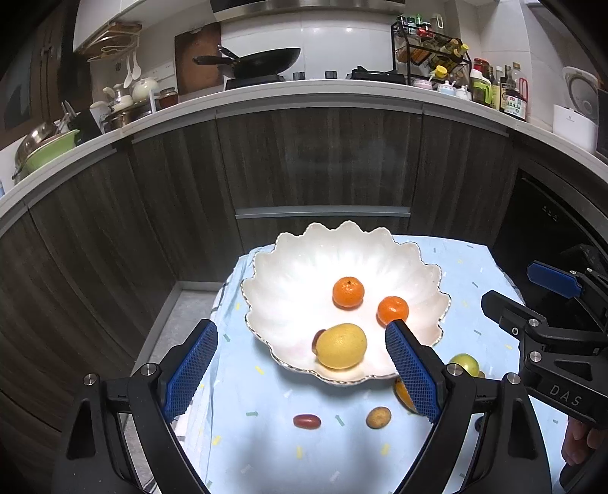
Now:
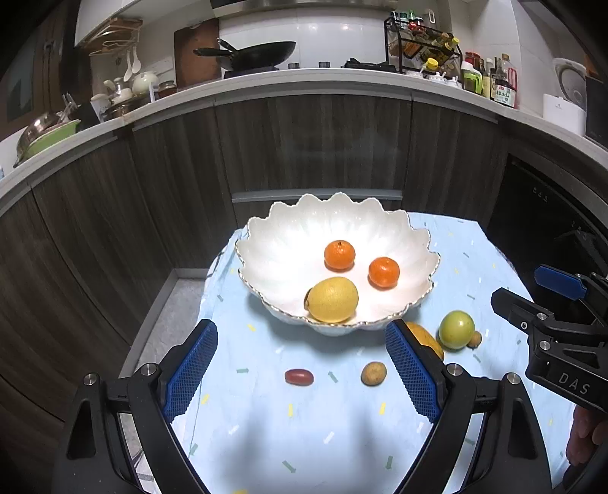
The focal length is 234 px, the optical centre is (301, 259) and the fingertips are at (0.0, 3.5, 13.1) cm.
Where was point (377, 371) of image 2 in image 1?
[382, 417]
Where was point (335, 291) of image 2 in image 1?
[344, 342]
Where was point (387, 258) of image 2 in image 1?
[396, 297]
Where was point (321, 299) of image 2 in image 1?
[329, 350]
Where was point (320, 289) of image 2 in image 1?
[329, 339]
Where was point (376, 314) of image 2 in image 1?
[385, 360]
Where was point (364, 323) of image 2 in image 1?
[373, 376]
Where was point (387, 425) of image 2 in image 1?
[389, 464]
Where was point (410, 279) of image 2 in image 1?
[420, 318]
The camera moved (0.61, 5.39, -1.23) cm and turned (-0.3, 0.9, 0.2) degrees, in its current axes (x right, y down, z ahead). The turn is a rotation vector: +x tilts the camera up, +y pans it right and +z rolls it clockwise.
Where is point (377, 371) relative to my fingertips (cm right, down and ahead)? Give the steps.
Match in image 1: (382, 417)
Lens distortion: too large to triangulate
Depth by eye: about 21.5 cm
Right of the camera: about 8.0 cm
Down from the camera: about 11.7 cm
Offset = (right, down, depth) - fingertips = (8.0, 11.7, 21.5) - (0.0, 3.5, 13.1) = (8.0, 8.2, 8.4) cm
Is that point where the fingertips would close? no
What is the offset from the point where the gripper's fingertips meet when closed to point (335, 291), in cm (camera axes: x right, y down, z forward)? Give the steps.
Match in image 1: (344, 342)
Lens distortion: too large to triangulate
Depth by eye: about 25.5 cm
Right of the camera = (x - centre x) * depth / focal length = (335 - 301) * 25.5 / 234 = 3.7 cm
Down from the camera = (y - centre y) * depth / focal length = (291 - 259) * 25.5 / 234 = 3.5 cm
Offset = (right, down, depth) - fingertips = (3.7, 3.5, 25.5) - (0.0, 3.5, 13.1) = (3.7, 0.0, 12.4) cm
Is that point where the fingertips would close? no
